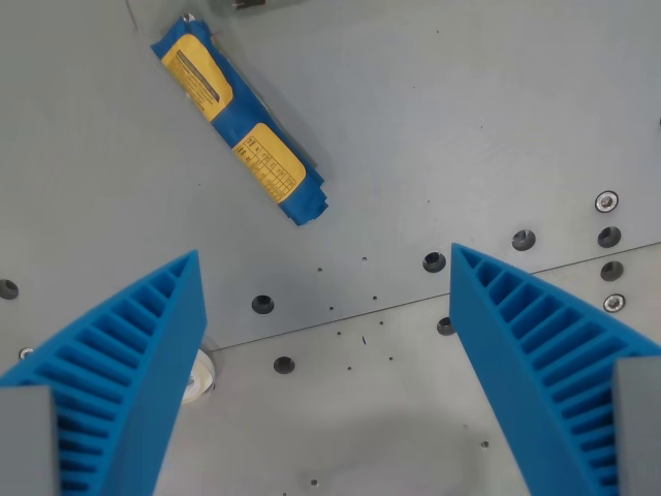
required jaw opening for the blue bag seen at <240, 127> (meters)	0.036
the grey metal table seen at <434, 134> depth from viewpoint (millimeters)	446
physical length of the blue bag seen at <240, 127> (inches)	6.0
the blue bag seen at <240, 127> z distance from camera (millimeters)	406
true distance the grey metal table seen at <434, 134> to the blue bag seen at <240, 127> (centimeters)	13.9
